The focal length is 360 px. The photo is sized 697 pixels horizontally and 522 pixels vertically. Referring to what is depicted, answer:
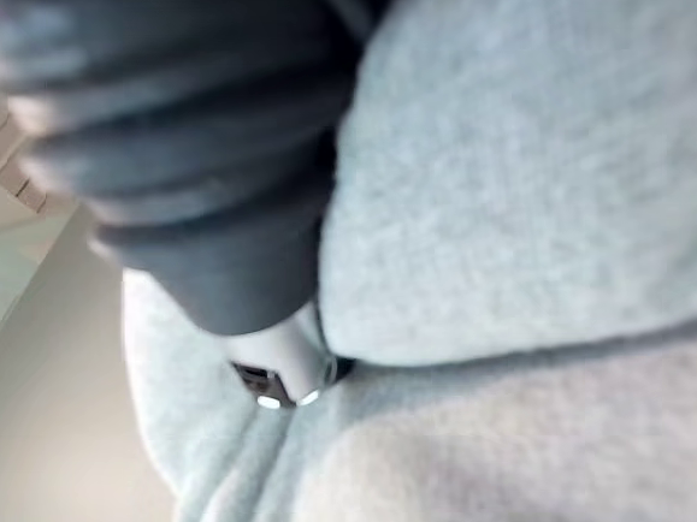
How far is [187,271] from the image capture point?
2.46 inches

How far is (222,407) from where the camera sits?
0.296ft

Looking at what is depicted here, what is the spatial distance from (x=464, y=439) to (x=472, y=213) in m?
0.040

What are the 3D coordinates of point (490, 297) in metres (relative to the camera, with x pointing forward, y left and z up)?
(0.066, -0.026, -0.007)

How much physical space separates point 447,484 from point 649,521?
0.097 feet

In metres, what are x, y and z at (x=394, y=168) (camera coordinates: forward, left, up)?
(0.065, -0.008, 0.016)

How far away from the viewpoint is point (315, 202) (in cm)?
6.4

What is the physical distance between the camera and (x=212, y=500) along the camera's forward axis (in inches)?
3.56

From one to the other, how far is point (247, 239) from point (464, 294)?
0.040m

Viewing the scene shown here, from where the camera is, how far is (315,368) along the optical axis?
79mm

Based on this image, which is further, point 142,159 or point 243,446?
point 243,446

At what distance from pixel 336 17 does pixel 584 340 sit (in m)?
0.064

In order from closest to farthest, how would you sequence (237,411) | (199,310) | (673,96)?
(673,96) → (199,310) → (237,411)

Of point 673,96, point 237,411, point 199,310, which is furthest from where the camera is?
point 237,411

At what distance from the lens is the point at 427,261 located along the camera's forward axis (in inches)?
2.69

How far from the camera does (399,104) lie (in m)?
0.059

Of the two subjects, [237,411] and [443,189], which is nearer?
[443,189]

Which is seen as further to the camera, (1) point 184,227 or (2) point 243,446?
(2) point 243,446

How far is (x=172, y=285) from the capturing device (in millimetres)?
65

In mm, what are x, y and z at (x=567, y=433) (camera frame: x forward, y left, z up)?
(55, -34, -27)

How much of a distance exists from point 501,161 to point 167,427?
0.331 ft

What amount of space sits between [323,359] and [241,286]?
0.026 meters

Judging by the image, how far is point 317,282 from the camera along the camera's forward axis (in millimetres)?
72
